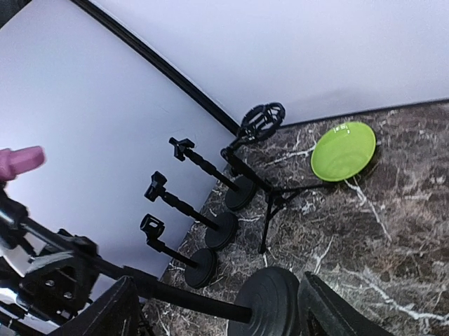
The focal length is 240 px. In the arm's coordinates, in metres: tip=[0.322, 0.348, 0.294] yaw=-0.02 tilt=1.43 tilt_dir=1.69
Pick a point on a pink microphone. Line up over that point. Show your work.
Pink microphone: at (16, 162)
Going straight down, the gripper lands at: (374, 333)
Error right in the image: about -0.131 m
Error up in the image: about 0.093 m
Image right, in the arm's axes = (cos(yaw), sin(yaw)) = (cos(-0.02), sin(-0.02)) = (1.000, -0.020)
Image up, in the arm's axes = (-sin(yaw), cos(yaw)) = (0.020, 1.000)
Move = error right * image right + error up * image up = -0.131 * (1.000, -0.020) + 0.093 * (0.020, 1.000) = (-0.129, 0.096) m
New position = tip + move = (0.322, 0.348) + (-0.129, 0.096) = (0.193, 0.444) m
Length of the move = sqrt((-0.129)^2 + 0.096^2) = 0.161 m
Lined up already (within 0.02 m)? 0.161 >= 0.02, so no
